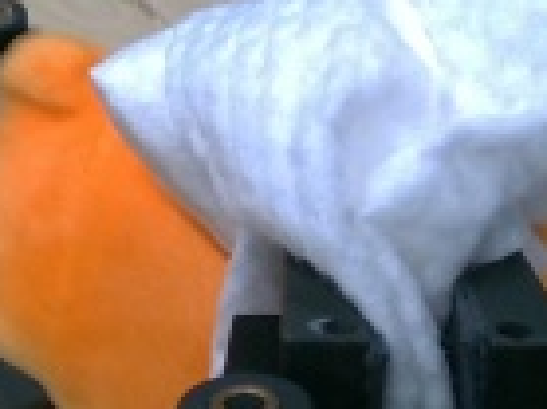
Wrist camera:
Query: Measure how far the wipe at (383,155) and the plush toy at (100,265) are from each other. Give it in centimeters. Round it. Reply in plain English.
Result: That's roughly 4 centimeters.
Query: Not the pixel distance, the real one: how far is the spot at pixel (525,41) from the spot at pixel (175,296)? Give it in centimeters. Round it. Reply in plain English.
Result: Looks like 5 centimeters.
Query: Which object has the greater depth, the wipe at (383,155) or the spot at pixel (17,178)? Reply in plain English.
Result: Farther: the spot at pixel (17,178)
Query: How far does the plush toy at (100,265) lie from the point of view of this shot? Give it in centimeters. Round it. Reply in plain English.
Result: 11 centimeters.
Query: How far from the camera would you say the spot at pixel (501,328) is? Give it in centimeters. Round it. Reply in plain English.
Result: Around 8 centimeters.
Query: What distance is there between the spot at pixel (501,328) and the spot at pixel (72,375)? Give it in centimeters. Round it. Reply in plain English.
Result: About 5 centimeters, straight-line.
Query: How far is the spot at pixel (387,17) away from the spot at pixel (17,178)? Give it in centimeters. Round it. Reply in plain English.
Result: My estimate is 6 centimeters.
